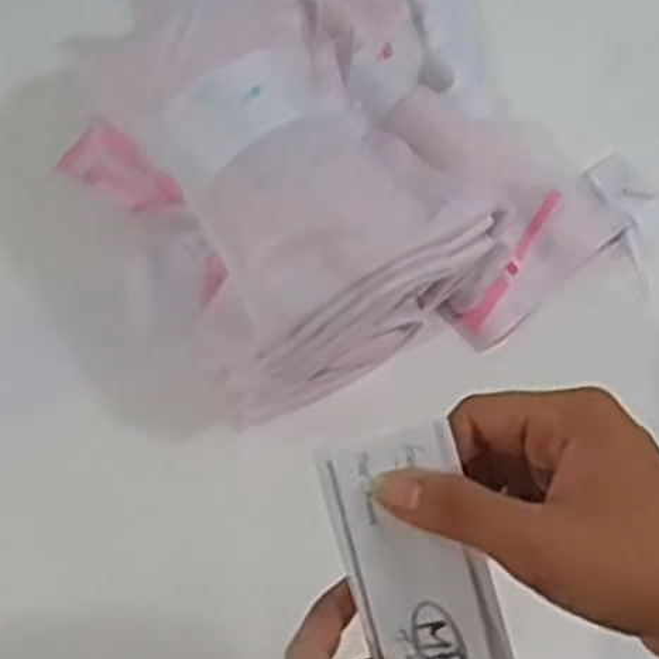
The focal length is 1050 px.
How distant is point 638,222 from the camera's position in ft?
2.242

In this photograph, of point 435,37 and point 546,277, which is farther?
point 435,37

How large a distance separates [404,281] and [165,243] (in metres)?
0.208

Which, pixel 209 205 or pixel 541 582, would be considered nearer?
pixel 541 582

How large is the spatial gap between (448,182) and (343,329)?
0.435 feet

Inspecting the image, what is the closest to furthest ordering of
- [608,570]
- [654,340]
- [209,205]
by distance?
[608,570], [209,205], [654,340]

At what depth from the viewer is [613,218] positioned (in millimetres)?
684

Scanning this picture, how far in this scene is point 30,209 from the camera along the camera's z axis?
731 millimetres

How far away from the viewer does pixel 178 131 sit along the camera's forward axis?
595 mm

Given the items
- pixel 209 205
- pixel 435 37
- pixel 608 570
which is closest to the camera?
pixel 608 570

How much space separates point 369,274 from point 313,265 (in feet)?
0.103

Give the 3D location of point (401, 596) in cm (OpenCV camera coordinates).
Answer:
(2.7, 9.9, 38.7)

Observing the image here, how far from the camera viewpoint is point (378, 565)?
38.8 cm

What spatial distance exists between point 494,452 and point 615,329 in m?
0.289

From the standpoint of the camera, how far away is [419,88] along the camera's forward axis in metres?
0.681

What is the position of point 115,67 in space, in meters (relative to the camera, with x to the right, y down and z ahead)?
(-0.126, -0.154, 0.618)

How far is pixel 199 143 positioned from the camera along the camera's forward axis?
58.8cm

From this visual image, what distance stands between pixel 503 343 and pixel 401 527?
273 mm

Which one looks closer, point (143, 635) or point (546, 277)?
point (143, 635)

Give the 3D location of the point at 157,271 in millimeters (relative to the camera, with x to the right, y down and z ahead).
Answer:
(-112, -38, 682)

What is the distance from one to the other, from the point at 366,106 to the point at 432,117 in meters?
0.045

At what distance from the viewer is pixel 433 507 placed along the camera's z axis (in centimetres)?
37.0

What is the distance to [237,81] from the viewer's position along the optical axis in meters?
0.586
